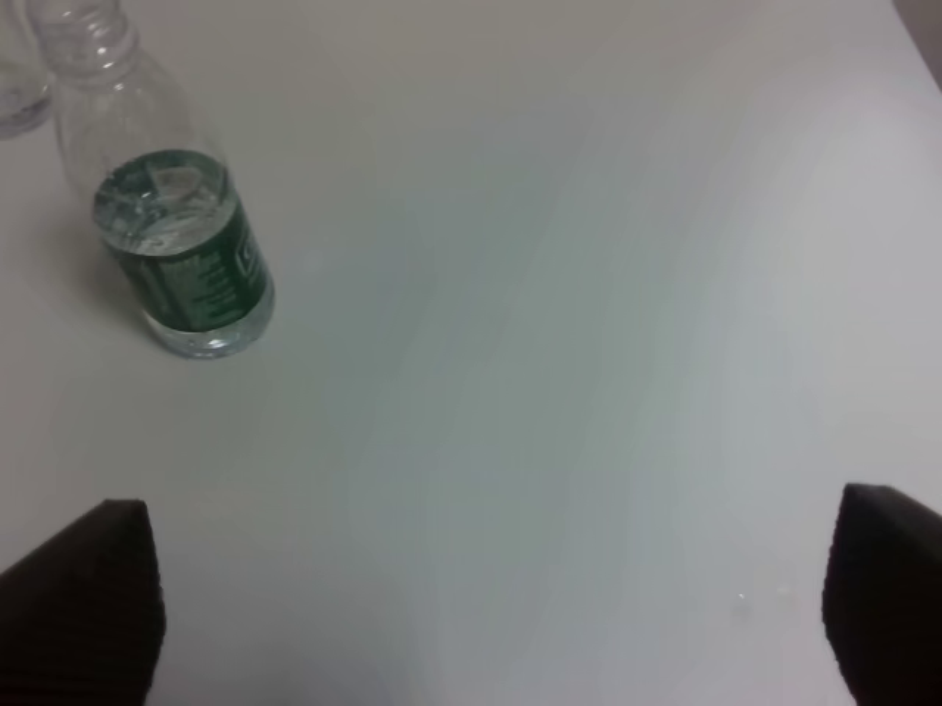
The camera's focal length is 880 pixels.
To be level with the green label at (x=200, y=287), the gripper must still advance 24.8 cm.
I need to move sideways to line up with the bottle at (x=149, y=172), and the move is 12.1 cm to the left.
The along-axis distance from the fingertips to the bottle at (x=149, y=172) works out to 23.3 cm.
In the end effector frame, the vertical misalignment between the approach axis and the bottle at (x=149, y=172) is 1.1 cm up.
